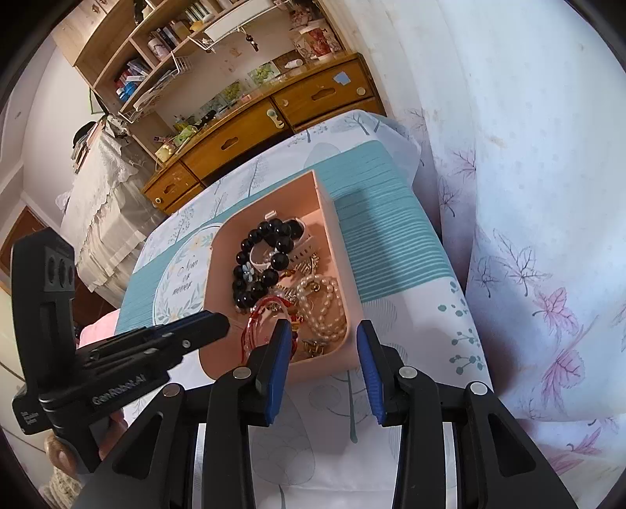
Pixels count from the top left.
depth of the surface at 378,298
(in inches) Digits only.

7.0

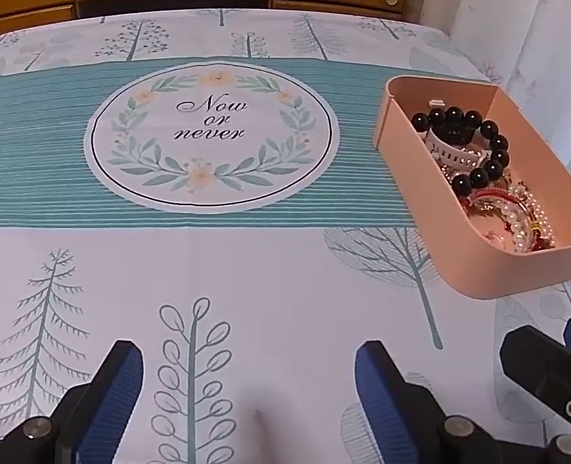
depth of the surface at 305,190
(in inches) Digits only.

10.7

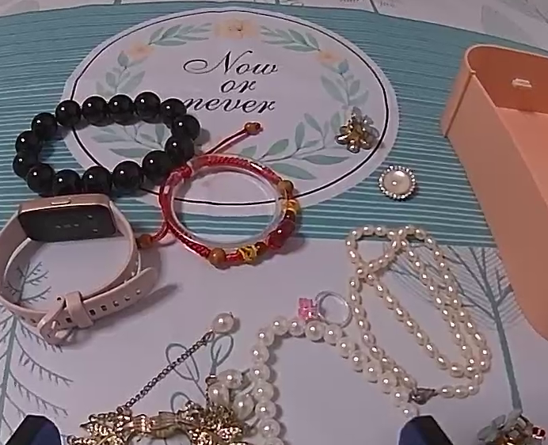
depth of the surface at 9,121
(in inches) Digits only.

10.3

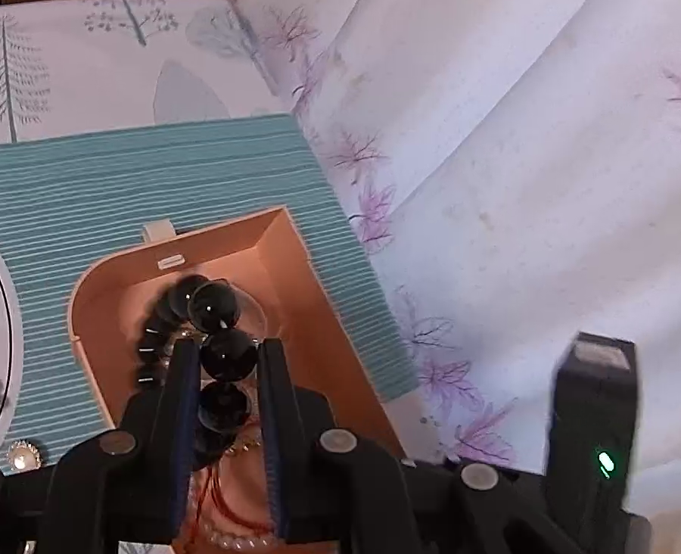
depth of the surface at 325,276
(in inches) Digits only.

12.4

